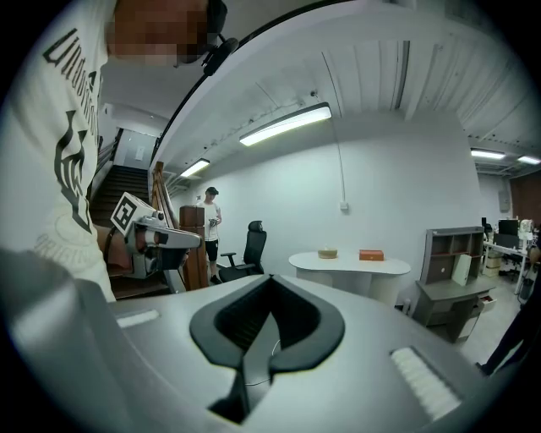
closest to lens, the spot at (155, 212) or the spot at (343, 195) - The spot at (155, 212).
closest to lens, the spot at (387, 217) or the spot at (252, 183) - The spot at (387, 217).
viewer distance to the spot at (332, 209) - 1.52 m.
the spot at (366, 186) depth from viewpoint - 1.29 m.
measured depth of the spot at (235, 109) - 1.36 m.
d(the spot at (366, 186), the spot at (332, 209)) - 0.50 m.
